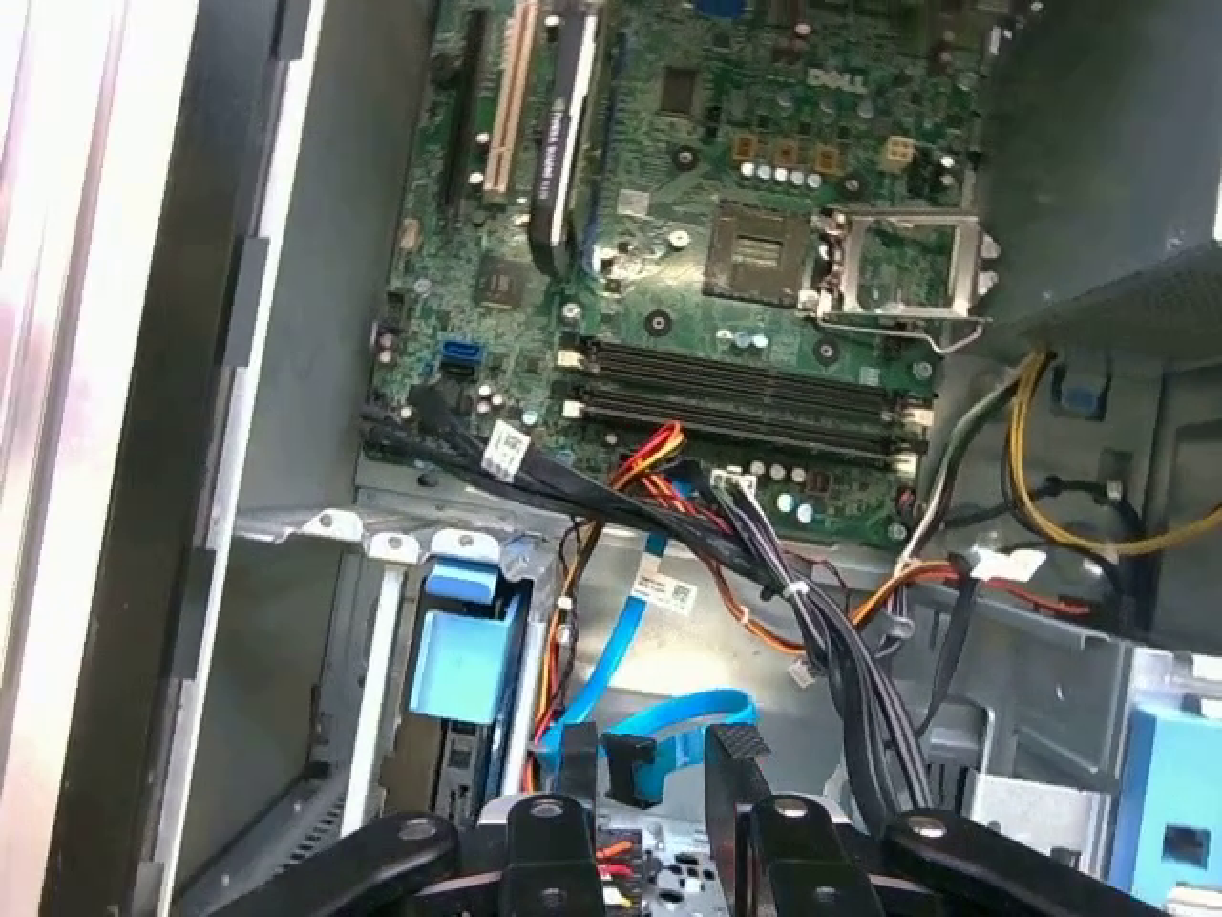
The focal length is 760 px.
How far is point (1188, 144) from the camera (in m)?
0.208
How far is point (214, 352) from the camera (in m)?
0.177
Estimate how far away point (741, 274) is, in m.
0.331
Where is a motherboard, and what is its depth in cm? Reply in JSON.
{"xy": [690, 214], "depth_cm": 33.4}
